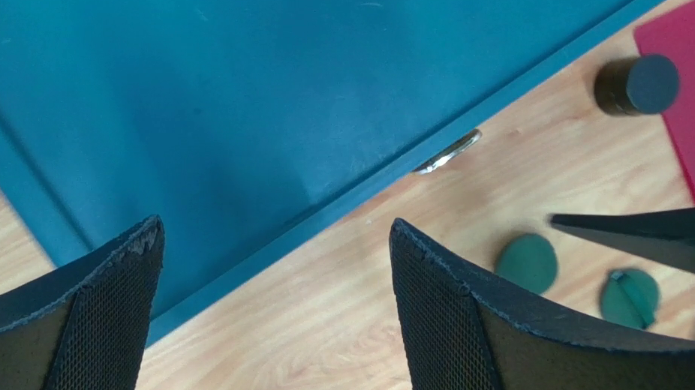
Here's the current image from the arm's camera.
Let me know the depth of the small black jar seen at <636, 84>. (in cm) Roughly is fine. 35 cm
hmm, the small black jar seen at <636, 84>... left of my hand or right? Right
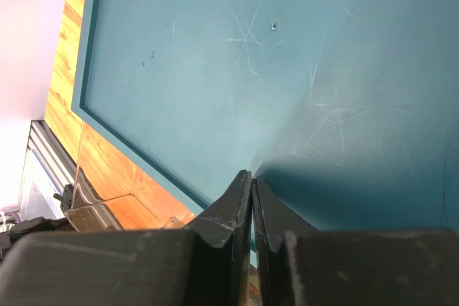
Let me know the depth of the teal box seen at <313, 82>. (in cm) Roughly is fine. 13 cm
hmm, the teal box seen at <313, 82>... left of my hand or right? Right
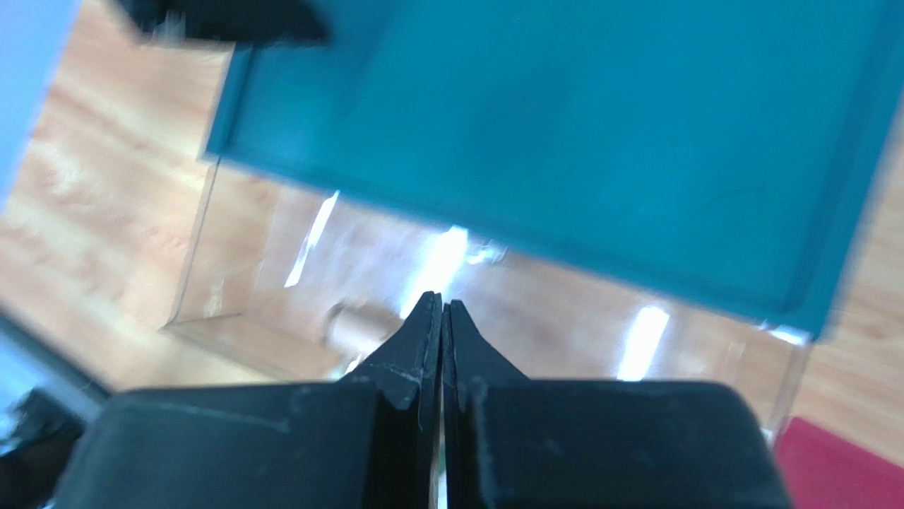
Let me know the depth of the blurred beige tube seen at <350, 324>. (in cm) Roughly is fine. 35 cm
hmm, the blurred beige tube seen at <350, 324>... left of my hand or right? Left
